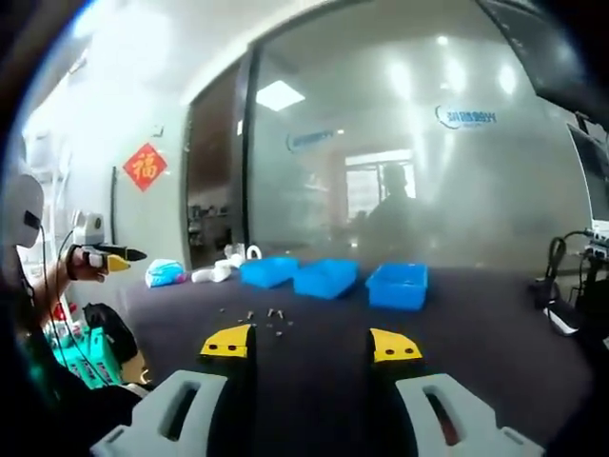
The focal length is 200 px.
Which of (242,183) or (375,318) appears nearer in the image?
(375,318)

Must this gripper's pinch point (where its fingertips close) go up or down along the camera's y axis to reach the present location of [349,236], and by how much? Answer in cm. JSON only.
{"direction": "up", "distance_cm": 4.8}

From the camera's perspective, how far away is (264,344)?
0.262 m

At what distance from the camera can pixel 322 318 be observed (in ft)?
1.127

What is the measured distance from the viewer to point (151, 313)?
307 millimetres

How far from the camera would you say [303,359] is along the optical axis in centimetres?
22.7

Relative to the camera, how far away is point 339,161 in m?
0.750

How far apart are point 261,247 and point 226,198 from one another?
19.54 inches

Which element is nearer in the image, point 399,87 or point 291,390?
point 291,390

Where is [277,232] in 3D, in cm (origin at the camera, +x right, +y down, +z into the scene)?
(-18.5, -0.9, 96.2)

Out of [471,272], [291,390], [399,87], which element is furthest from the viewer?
[399,87]

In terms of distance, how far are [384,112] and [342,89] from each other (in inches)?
9.07

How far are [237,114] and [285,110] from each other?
1.234 feet

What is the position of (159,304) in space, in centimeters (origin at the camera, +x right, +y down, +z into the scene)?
(-38.0, 16.9, 36.0)

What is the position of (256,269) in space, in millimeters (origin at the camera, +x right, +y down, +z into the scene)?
(-164, 97, 536)

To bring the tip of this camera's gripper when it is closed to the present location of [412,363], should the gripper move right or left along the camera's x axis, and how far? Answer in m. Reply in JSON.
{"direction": "right", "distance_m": 0.029}

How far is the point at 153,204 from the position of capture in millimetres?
1314

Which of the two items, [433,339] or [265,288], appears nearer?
[433,339]

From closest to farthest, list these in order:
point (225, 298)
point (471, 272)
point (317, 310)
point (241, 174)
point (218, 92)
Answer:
point (317, 310), point (225, 298), point (471, 272), point (241, 174), point (218, 92)

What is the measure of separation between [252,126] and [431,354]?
1231 millimetres

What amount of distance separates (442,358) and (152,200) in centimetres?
198.1

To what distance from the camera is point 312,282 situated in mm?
452

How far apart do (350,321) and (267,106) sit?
3.590 ft

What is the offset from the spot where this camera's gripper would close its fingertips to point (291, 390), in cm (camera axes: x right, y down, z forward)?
(-3.7, 11.3, 4.1)

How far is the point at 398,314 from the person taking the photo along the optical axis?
1.074 feet

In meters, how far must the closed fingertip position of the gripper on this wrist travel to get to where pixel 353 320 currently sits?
0.228

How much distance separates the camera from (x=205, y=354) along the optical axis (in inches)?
2.74
